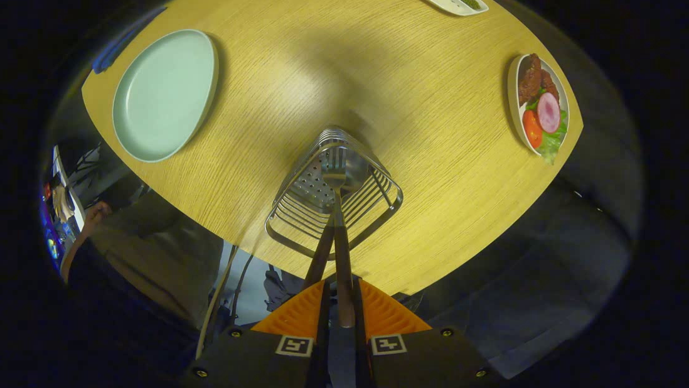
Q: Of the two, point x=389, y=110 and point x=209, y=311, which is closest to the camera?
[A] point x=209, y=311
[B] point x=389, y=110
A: B
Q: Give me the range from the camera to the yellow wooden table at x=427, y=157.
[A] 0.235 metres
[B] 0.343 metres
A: A
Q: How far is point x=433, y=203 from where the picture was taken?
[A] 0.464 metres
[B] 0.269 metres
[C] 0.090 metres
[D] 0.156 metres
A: B
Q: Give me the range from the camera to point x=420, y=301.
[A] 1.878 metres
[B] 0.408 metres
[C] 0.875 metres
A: B
